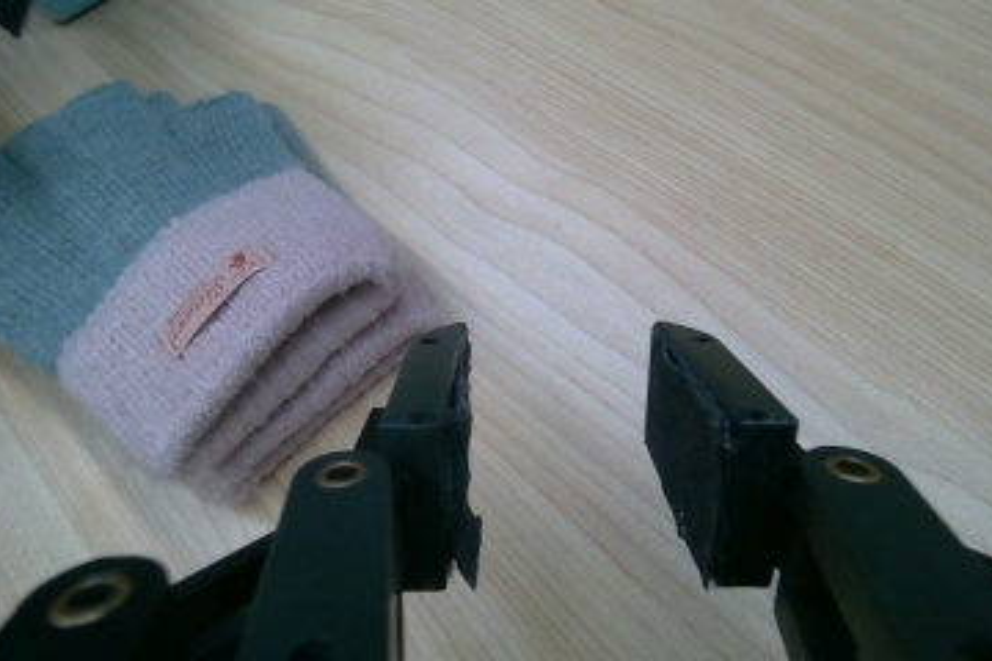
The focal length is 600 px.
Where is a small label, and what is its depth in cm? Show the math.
Pixel: (249, 260)
Opposite edges: (166, 345), (257, 249)
Size in pixels = √((257 − 166)² + (345 − 249)²) = 132 px
True size ≈ 3.1 cm
Depth = focal length × true size / size in pixels = 600 × 3.1 / 132 = 14.1 cm
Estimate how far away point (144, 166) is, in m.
0.195
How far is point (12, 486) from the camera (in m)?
0.160
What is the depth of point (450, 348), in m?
0.097
